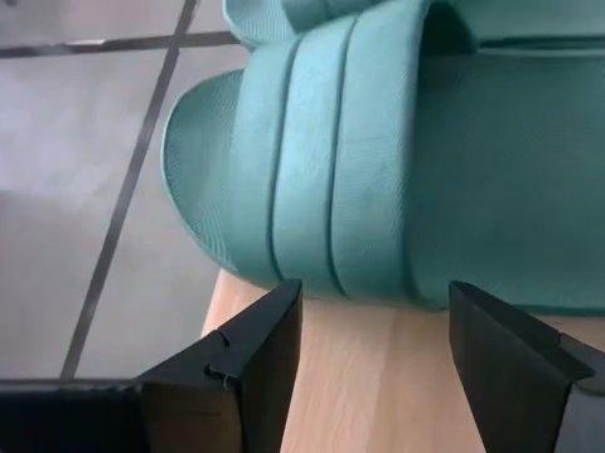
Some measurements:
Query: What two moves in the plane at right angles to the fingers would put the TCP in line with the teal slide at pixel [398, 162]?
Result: right 0.5 centimetres, up 3.4 centimetres
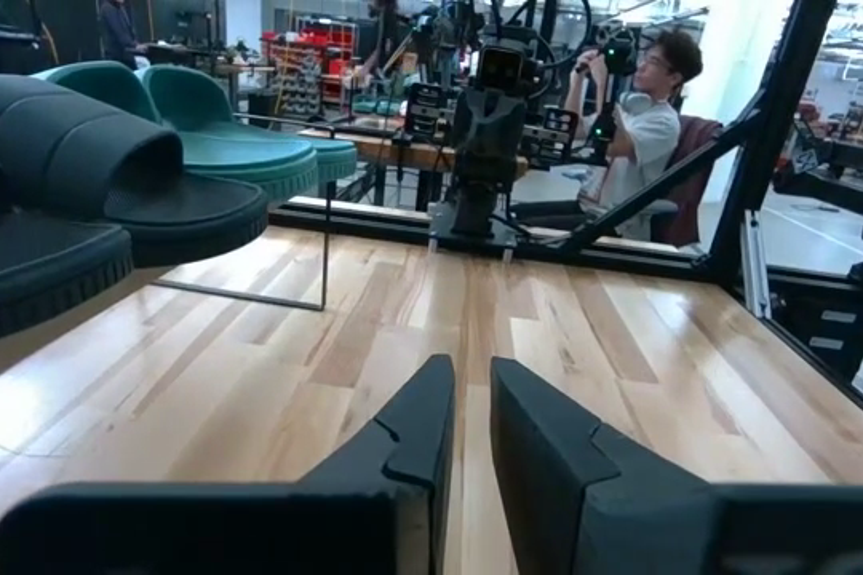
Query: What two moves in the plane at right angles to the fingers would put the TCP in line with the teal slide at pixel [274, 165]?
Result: left 10.3 centimetres, up 2.2 centimetres
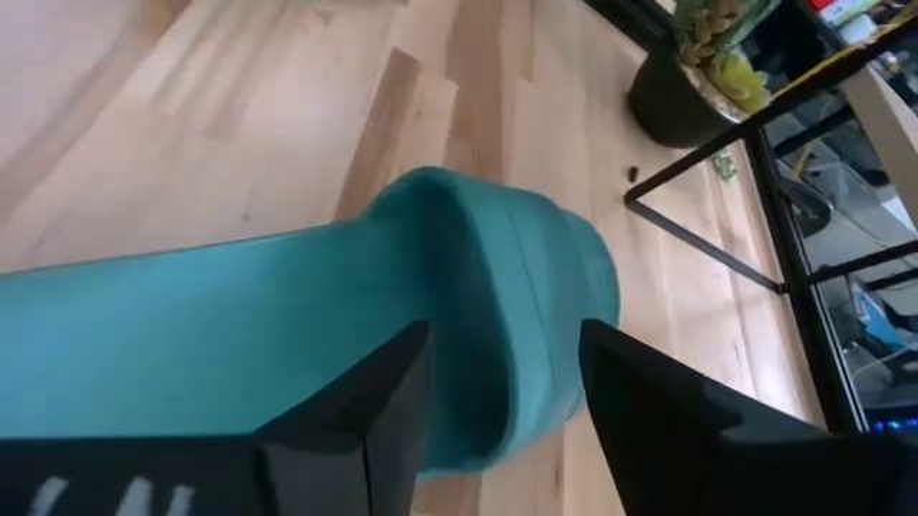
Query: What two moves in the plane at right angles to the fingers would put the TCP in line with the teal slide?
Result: left 8.9 centimetres, down 0.9 centimetres
